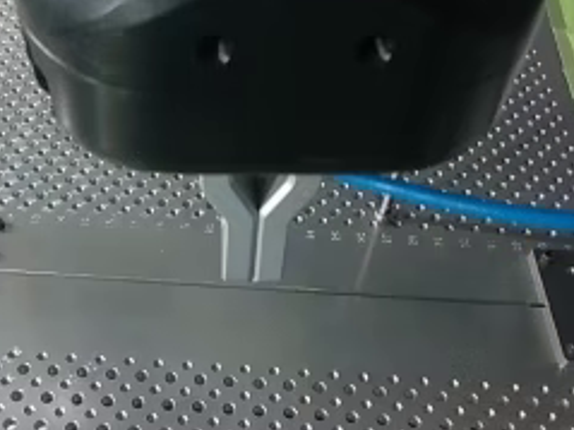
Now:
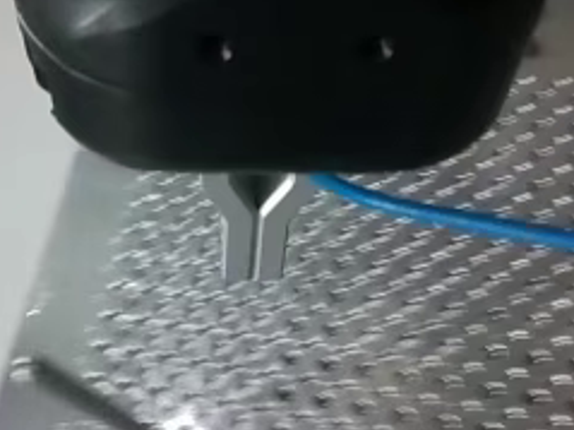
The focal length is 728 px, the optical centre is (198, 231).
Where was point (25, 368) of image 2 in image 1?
out of view
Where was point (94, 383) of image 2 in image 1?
out of view
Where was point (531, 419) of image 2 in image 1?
out of view
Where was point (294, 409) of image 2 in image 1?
out of view
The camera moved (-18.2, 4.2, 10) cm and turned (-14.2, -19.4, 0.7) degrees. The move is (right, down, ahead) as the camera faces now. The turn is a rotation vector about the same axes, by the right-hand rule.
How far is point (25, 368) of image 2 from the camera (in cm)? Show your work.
In image 1: out of view, so can't triangulate
Depth by eye ≈ 43.9 cm
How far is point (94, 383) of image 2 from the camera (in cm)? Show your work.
In image 1: out of view, so can't triangulate
Depth by eye ≈ 42.3 cm
